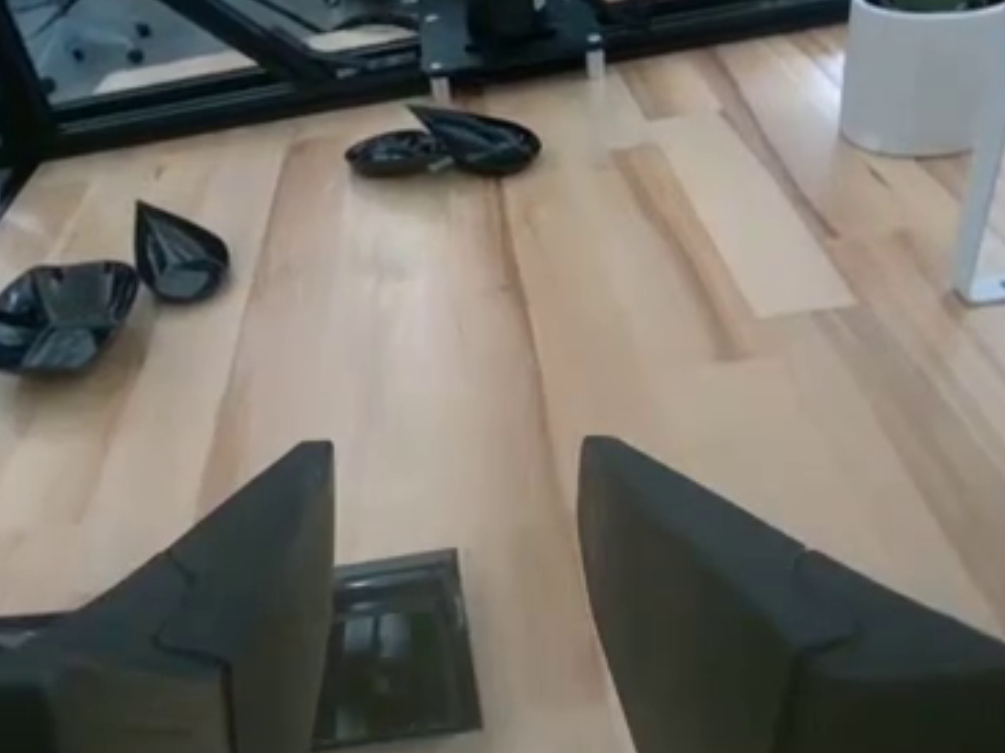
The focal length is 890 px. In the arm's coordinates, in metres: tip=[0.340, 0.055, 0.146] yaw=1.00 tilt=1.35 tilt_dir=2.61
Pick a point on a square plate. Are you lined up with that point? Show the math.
Square plate: at (398, 631)
Where the gripper would land if it went straight down: below the picture
Gap right in the picture ≈ -0.035 m
Gap up in the picture ≈ 0.097 m
Picture right, in the arm's axes = (cos(yaw), sin(yaw)) = (cos(1.00), sin(1.00)) = (0.540, 0.841)
Picture up, in the arm's axes = (-sin(yaw), cos(yaw)) = (-0.841, 0.540)
Move = gap right * picture right + gap up * picture up = -0.035 * (0.540, 0.841) + 0.097 * (-0.841, 0.540) = (-0.100, 0.023) m
Target = tip + move = (0.340, 0.055) + (-0.100, 0.023) = (0.240, 0.078) m
Length of the move = sqrt((-0.100)^2 + 0.023^2) = 0.103 m
Lined up (within 0.02 m)? 0.103 >= 0.02, so no
